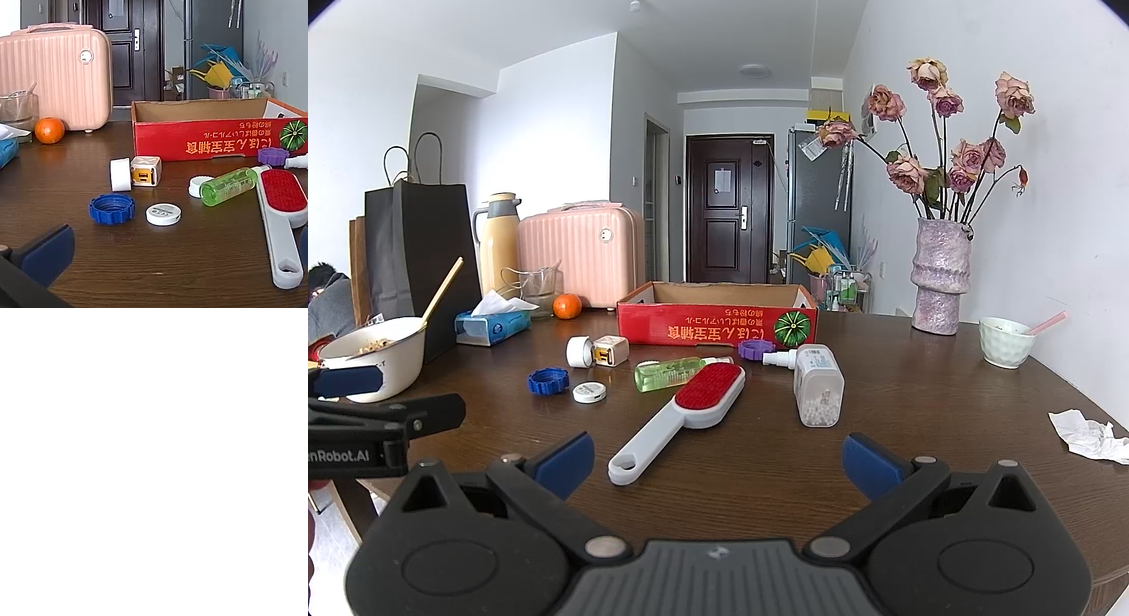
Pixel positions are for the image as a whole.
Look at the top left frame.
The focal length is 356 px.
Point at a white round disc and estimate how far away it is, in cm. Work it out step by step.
Position in the image: (162, 215)
Opposite edges: (145, 215), (181, 215)
Apparent size = 181 − 145 = 36 px
Real size ≈ 4.1 cm
Distance = focal length × real size / apparent size = 356 × 4.1 / 36 = 40.5 cm
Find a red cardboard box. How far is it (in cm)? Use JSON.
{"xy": [222, 136], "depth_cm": 60.7}
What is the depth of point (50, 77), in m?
0.745
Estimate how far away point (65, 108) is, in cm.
76.9
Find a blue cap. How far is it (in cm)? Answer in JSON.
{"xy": [111, 207], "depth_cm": 41.8}
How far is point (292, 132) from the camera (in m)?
0.628
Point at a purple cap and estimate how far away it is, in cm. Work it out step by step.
Position in the image: (271, 156)
Opposite edges: (257, 156), (287, 158)
Apparent size = √((287 − 257)² + (158 − 156)²) = 30 px
Real size ≈ 5.0 cm
Distance = focal length × real size / apparent size = 356 × 5.0 / 30 = 59.3 cm
